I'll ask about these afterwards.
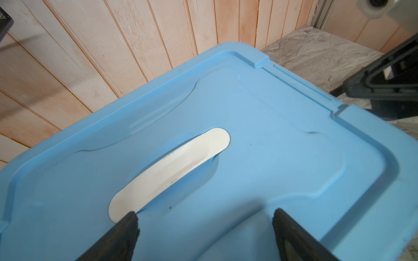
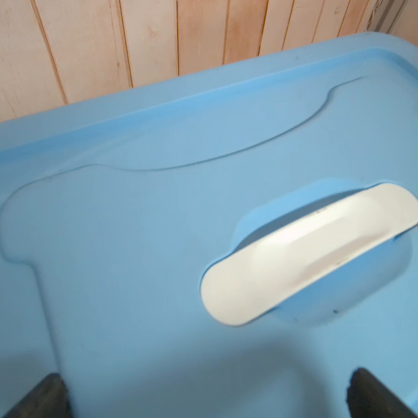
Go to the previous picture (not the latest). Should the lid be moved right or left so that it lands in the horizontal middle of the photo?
Left.

